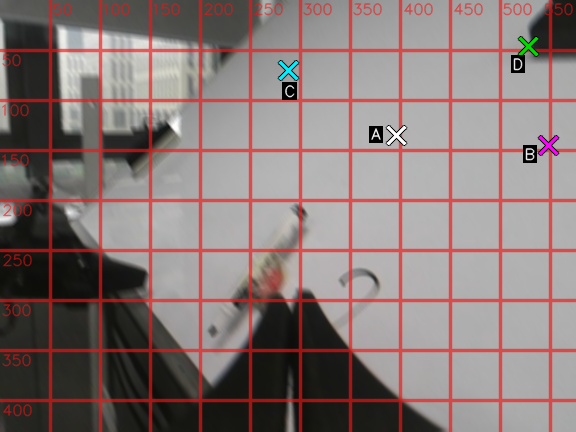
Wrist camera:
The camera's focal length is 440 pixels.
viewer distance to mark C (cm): 72.1
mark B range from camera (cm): 31.7
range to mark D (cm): 39.9
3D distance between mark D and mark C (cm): 39.7
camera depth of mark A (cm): 43.5
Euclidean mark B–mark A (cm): 14.5
